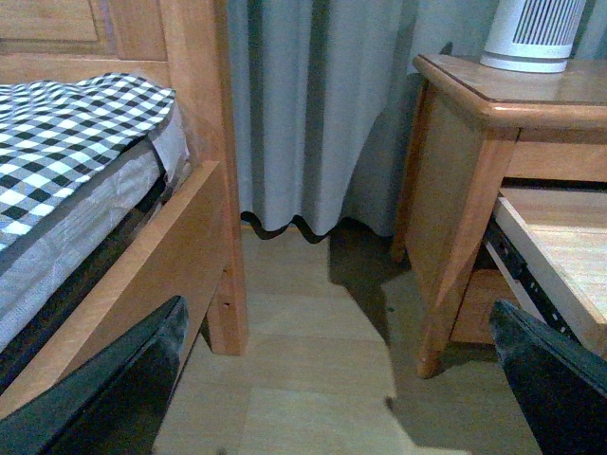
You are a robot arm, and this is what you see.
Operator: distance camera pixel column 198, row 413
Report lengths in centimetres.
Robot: 60.6
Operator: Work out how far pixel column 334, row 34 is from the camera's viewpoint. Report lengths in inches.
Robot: 29.3
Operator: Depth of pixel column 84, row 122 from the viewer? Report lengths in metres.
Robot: 0.322
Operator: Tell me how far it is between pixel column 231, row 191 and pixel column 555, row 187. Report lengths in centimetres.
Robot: 43.1
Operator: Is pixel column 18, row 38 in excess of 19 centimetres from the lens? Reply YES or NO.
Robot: YES
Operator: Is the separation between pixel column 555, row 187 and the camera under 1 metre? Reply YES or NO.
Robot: YES
